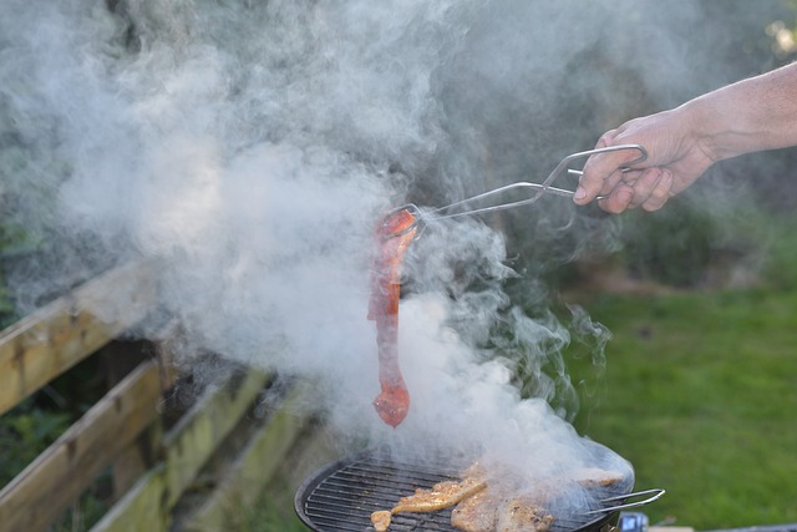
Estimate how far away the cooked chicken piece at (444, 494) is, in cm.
276.6
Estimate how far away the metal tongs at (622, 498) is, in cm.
257.0
